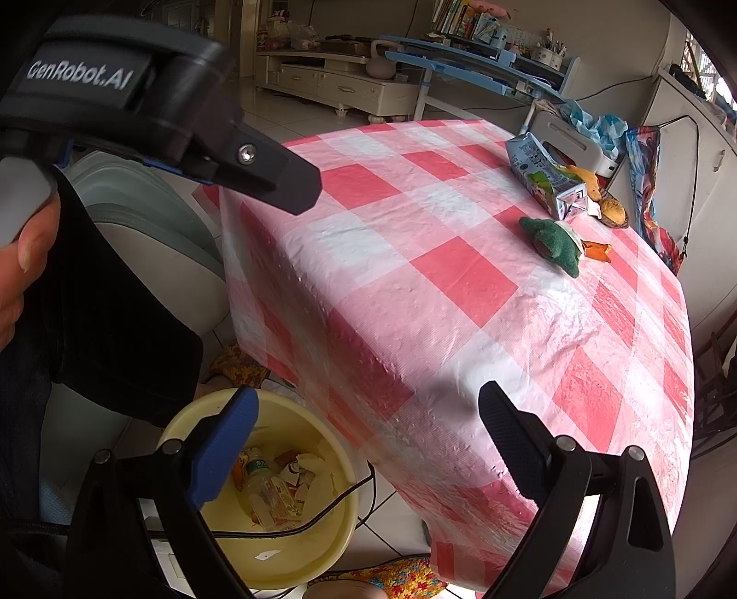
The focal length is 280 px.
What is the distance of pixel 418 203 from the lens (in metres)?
0.205

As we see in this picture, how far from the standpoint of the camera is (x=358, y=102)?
51.33 inches

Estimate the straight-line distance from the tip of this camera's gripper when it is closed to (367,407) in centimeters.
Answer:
4.4

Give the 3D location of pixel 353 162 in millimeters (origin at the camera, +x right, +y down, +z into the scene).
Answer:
(-13, -130, 228)

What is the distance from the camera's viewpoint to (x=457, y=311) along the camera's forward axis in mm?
148

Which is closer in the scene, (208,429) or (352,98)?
(208,429)

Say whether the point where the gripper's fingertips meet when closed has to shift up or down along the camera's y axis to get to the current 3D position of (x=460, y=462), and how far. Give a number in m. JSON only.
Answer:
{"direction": "down", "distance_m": 0.033}

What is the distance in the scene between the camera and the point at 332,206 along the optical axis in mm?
183

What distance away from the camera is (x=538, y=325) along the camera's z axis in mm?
153

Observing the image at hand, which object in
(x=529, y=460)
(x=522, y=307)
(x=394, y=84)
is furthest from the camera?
(x=394, y=84)

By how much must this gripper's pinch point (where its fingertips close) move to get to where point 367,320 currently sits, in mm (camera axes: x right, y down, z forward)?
(-2, -31, 6)

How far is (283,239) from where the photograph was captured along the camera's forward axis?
6.27 inches

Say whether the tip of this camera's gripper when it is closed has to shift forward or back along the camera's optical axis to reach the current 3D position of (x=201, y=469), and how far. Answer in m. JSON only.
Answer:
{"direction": "back", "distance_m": 0.070}

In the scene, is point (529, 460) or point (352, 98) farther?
point (352, 98)

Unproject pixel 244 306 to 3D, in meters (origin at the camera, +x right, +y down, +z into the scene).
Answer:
(-0.141, -0.003, 0.301)

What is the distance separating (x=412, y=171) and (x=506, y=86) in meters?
0.885

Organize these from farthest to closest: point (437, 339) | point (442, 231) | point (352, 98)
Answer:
1. point (352, 98)
2. point (442, 231)
3. point (437, 339)

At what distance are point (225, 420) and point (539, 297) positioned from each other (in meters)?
0.190

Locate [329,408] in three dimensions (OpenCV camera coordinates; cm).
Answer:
(-4.4, 11.0, 30.1)

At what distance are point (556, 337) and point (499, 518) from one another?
113 mm

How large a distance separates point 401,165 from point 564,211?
0.583 ft

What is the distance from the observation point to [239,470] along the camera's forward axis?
0.385 m

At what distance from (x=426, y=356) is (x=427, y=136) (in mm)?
305

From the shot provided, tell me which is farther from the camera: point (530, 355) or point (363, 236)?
point (363, 236)

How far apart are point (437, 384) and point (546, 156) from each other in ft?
0.943

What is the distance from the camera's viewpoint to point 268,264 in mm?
182

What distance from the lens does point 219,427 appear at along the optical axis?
0.250 feet
